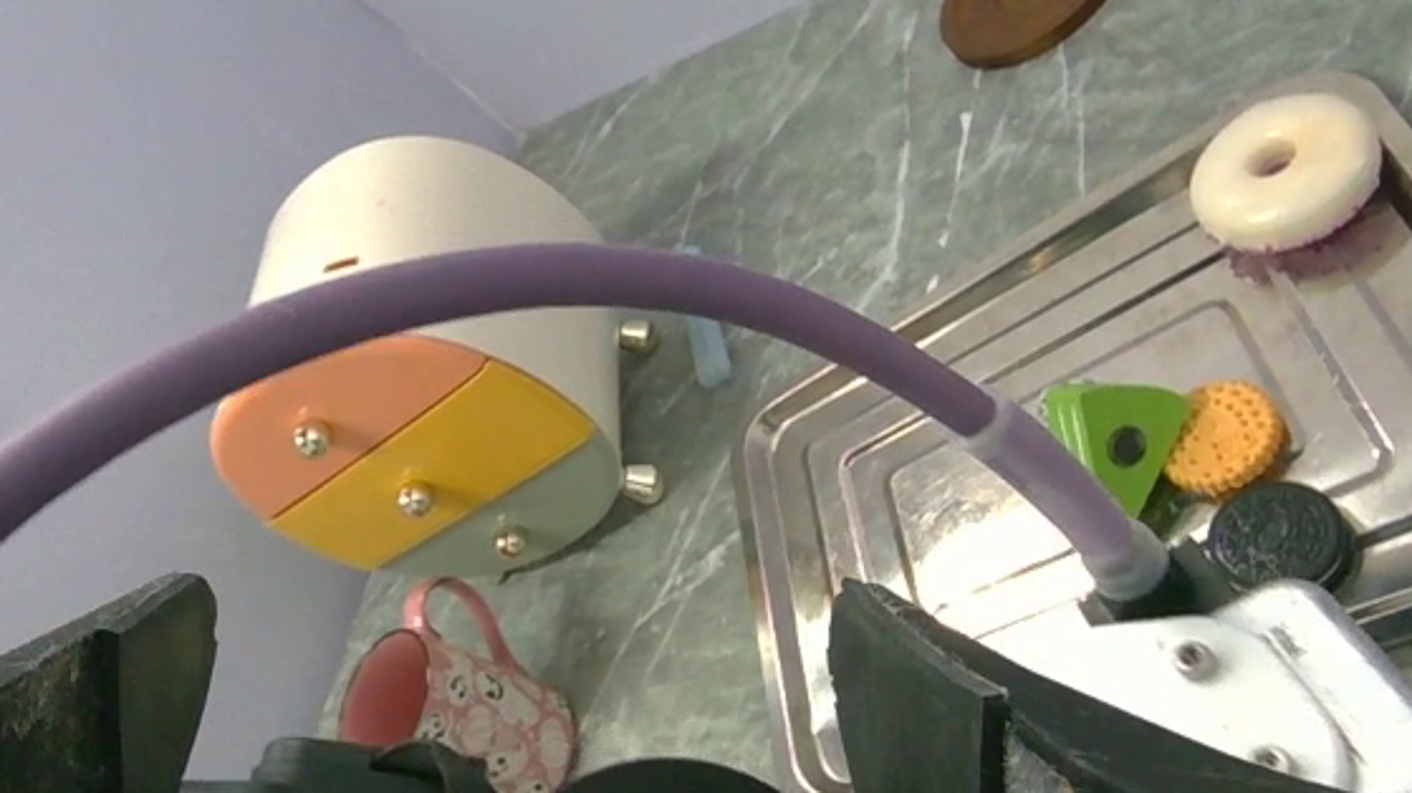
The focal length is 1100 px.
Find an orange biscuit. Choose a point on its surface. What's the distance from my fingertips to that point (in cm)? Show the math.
Where the fingertips would meet: at (518, 612), depth ≈ 14.9 cm
Orange biscuit: at (1226, 438), depth ≈ 44.0 cm
Forward = object depth - fingertip depth = 44.0 - 14.9 = 29.1 cm
Right of the fingertips ≈ 27.5 cm
Down from the fingertips ≈ -3.3 cm
Distance = sqrt(forward^2 + right^2 + down^2) = sqrt(29.1^2 + 27.5^2 + (-3.3)^2) = 40.2 cm
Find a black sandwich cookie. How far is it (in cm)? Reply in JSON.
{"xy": [1279, 534], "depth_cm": 41.0}
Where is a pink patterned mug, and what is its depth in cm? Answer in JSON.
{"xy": [471, 683], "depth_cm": 62.6}
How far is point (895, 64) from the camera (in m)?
0.71
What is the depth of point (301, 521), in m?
0.69
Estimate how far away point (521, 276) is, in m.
0.12
